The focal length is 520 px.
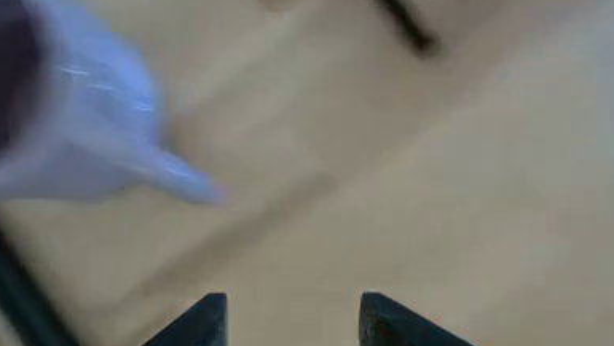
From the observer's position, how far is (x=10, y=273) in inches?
10.37

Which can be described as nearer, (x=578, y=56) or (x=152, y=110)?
(x=152, y=110)

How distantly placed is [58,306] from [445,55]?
255 mm

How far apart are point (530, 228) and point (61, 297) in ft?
0.86

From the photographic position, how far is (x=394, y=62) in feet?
0.95

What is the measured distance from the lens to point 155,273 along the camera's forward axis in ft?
0.91

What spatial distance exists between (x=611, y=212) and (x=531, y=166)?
0.05 m

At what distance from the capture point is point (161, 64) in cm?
28.4

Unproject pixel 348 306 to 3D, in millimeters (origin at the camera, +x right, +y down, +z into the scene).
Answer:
(22, 74, 282)

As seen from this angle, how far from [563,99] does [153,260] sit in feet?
0.77

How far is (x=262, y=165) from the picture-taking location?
284mm

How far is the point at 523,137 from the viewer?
29.0 cm

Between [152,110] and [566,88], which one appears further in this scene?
[566,88]

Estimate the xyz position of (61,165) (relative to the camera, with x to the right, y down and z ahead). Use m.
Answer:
(-0.093, -0.003, 0.187)

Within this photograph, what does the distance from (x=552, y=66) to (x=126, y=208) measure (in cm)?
24.0

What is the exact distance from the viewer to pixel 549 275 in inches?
11.30

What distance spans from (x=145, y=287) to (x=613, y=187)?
0.26 m

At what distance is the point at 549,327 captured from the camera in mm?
286

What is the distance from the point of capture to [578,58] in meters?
0.29

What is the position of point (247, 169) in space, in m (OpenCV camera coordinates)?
(-0.033, -0.001, 0.284)
